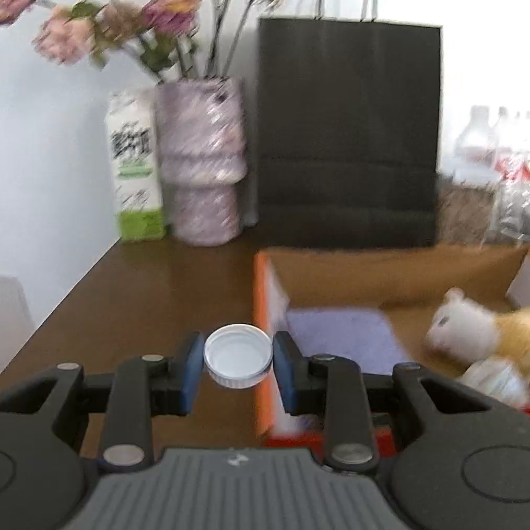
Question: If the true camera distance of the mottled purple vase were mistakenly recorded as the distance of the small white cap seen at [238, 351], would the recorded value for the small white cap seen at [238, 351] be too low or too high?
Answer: too high

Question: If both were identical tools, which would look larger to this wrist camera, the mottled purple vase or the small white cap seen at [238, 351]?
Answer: the small white cap

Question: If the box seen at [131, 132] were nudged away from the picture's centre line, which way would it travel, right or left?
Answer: left

